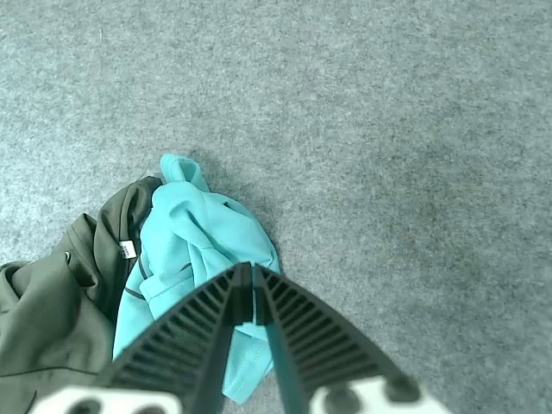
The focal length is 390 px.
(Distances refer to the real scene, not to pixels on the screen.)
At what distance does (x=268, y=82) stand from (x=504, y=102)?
201 millimetres

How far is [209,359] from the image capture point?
8.8 centimetres

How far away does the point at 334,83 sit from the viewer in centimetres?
34.7

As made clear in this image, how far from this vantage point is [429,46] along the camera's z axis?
0.345 meters

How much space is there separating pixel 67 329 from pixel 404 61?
346mm

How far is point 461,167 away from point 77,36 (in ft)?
1.246

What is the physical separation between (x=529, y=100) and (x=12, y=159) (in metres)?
0.463

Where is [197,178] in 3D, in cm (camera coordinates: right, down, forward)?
(-6.2, -2.3, 30.8)

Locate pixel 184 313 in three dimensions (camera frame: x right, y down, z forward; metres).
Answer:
(-0.024, 0.028, 0.104)

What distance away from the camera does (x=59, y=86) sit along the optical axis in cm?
37.8

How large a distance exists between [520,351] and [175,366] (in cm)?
29.5

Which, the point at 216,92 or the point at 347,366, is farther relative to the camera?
the point at 216,92

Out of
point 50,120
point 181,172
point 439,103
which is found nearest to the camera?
point 181,172

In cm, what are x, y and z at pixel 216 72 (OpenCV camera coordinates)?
(-5.5, -12.6, 36.2)

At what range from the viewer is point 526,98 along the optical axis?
0.325 metres

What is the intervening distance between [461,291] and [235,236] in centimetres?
17.8

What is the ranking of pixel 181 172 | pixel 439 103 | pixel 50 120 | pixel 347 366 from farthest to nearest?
pixel 50 120 > pixel 439 103 > pixel 181 172 > pixel 347 366

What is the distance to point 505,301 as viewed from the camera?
0.296m

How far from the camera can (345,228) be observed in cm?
31.8

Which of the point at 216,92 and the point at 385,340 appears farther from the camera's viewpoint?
the point at 216,92

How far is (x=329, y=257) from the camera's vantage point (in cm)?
31.5

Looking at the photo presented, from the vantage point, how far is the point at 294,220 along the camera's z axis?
1.064 ft
